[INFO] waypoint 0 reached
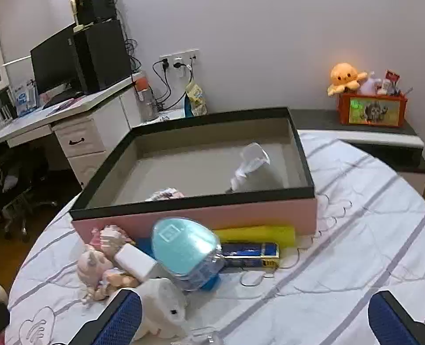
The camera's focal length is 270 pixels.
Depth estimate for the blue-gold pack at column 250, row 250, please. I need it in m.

0.247 m

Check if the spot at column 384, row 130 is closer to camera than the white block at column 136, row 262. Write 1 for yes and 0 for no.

0

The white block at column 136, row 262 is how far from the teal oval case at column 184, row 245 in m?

0.051 m

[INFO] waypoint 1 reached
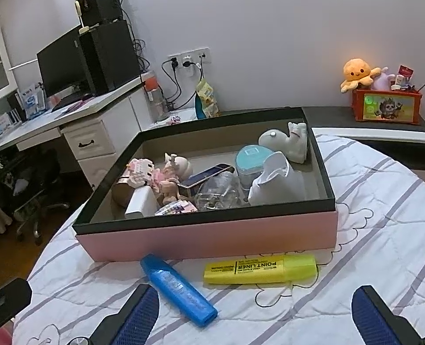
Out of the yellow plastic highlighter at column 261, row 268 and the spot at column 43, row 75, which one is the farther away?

the spot at column 43, row 75

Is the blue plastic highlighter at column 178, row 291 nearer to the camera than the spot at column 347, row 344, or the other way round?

the spot at column 347, row 344

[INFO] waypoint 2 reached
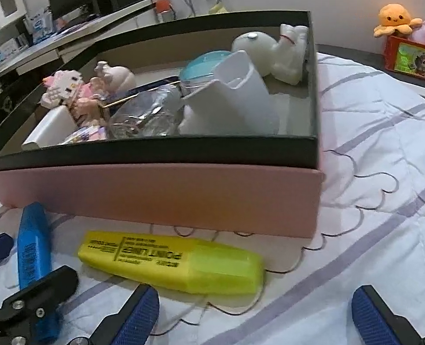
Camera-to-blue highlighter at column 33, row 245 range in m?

0.142 m

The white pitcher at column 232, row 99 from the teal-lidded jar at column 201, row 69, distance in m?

0.077 m

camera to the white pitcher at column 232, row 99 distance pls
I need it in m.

0.132 m

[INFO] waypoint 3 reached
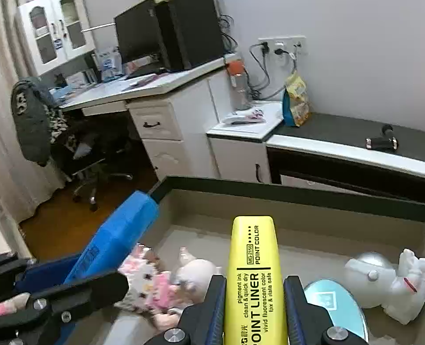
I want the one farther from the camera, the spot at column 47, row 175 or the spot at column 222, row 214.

the spot at column 47, row 175

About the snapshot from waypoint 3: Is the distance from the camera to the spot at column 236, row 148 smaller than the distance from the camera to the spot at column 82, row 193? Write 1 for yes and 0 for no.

1

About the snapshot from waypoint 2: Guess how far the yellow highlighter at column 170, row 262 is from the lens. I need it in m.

0.116 m

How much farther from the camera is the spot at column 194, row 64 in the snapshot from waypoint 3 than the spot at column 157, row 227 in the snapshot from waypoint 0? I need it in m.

0.939 m

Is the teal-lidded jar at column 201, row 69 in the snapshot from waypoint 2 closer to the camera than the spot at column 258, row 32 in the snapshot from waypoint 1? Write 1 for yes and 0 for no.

1

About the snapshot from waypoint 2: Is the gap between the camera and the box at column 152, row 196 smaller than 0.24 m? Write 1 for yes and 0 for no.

1

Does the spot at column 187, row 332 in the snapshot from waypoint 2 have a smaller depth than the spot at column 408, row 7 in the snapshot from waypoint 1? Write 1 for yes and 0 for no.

1

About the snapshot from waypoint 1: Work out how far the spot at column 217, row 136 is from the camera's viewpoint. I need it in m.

0.440 m

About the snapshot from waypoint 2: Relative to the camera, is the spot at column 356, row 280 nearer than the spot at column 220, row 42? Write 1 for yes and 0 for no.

1

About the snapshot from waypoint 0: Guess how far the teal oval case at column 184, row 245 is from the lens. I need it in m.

0.225 m

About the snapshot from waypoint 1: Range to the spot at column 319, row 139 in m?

0.409 m

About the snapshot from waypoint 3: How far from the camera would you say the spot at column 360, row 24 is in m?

0.881 m

